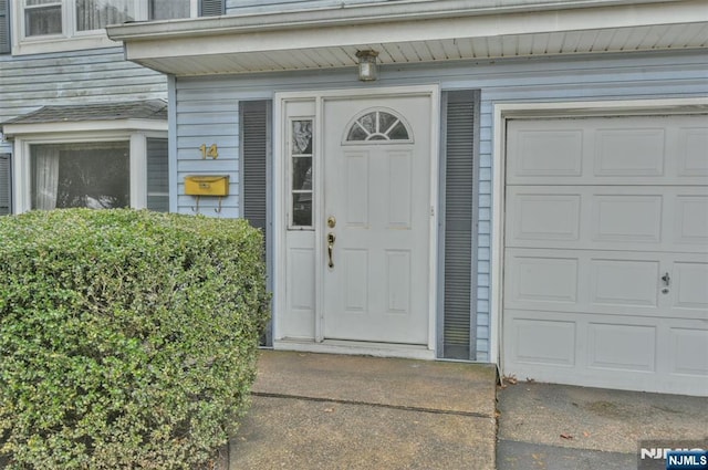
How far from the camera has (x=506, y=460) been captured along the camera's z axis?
2.92m

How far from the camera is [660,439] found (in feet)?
10.4

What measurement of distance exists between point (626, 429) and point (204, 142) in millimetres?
3866

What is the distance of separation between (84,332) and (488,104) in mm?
3175

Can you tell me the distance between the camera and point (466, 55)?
3.95 meters

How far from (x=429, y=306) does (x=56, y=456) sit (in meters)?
2.72

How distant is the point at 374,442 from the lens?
9.26 feet

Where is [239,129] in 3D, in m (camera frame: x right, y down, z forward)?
(-0.98, -0.90, 4.52)

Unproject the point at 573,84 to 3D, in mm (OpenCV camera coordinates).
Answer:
(1629, -1116, 3896)

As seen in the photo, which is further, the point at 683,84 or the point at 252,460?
the point at 683,84

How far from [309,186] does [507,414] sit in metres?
2.34

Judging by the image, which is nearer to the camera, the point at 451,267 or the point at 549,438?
the point at 549,438

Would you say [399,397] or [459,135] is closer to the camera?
[399,397]

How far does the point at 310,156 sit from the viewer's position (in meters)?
4.43

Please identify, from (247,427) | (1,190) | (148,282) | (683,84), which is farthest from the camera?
(1,190)

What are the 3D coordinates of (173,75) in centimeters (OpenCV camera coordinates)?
(-157, -138, 455)

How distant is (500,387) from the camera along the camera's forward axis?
4.02 m

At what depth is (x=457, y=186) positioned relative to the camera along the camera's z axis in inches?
163

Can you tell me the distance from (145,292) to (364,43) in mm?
2249

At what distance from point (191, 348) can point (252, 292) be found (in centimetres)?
57

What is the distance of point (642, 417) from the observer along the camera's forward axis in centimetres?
349

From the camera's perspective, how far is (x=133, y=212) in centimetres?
305

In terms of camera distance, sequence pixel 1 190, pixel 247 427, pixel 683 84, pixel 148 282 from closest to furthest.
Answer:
1. pixel 148 282
2. pixel 247 427
3. pixel 683 84
4. pixel 1 190
